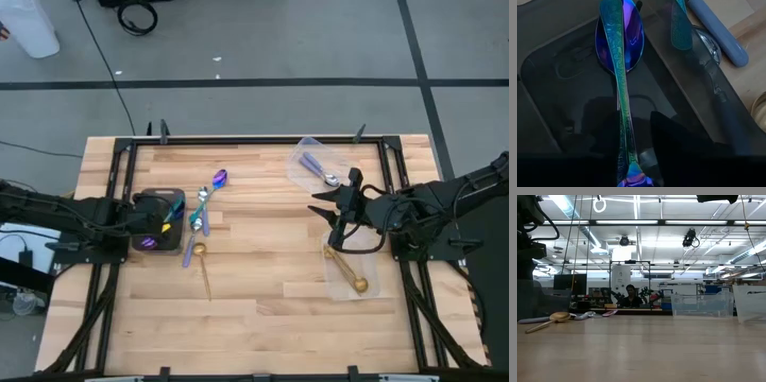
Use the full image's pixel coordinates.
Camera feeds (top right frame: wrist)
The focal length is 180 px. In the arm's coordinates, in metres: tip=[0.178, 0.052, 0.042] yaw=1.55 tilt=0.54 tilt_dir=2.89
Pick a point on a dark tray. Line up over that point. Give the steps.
Dark tray: at (554, 93)
Spot straight below the gripper: (626, 120)
Error right in the image ≈ -0.061 m
Error up in the image ≈ 0.023 m
Image right, in the arm's axes = (cos(yaw), sin(yaw)) = (cos(1.55), sin(1.55)) = (0.021, 1.000)
Image up, in the arm's axes = (-sin(yaw), cos(yaw)) = (-1.000, 0.021)
Move = error right · image right + error up · image up = -0.061 · (0.021, 1.000) + 0.023 · (-1.000, 0.021) = (-0.024, -0.061) m
Goal = tip + move = (0.178, 0.052) + (-0.024, -0.061) = (0.154, -0.009) m
Distance to move = √((-0.024)² + (-0.061)²) = 0.066 m
Lined up already (within 0.02 m)? 0.066 ≥ 0.02, so no
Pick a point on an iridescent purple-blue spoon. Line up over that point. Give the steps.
Iridescent purple-blue spoon: at (620, 49)
Spot straight below the gripper: (626, 120)
Error right in the image ≈ -0.010 m
Error up in the image ≈ 0.048 m
Image right, in the arm's axes = (cos(yaw), sin(yaw)) = (cos(1.55), sin(1.55)) = (0.021, 1.000)
Image up, in the arm's axes = (-sin(yaw), cos(yaw)) = (-1.000, 0.021)
Move = error right · image right + error up · image up = -0.010 · (0.021, 1.000) + 0.048 · (-1.000, 0.021) = (-0.048, -0.009) m
Goal = tip + move = (0.178, 0.052) + (-0.048, -0.009) = (0.130, 0.043) m
Distance to move = √((-0.048)² + (-0.009)²) = 0.049 m
Lined up already (within 0.02 m)? 0.049 ≥ 0.02, so no
